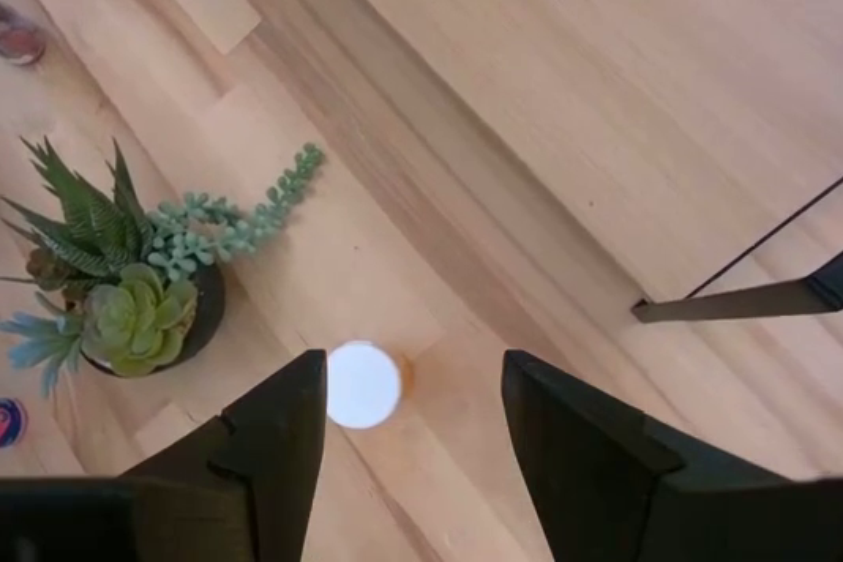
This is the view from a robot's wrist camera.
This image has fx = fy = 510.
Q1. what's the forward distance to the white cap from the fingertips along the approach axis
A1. Projected onto the approach axis, the distance from the fingertips to the white cap comes to 13.7 cm.

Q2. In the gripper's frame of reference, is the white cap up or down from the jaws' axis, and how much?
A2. In the end effector frame, the vertical misalignment between the approach axis and the white cap is 9.0 cm down.

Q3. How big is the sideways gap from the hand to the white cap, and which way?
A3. To line the gripper up with the white cap, it needs to move 1.6 cm left.

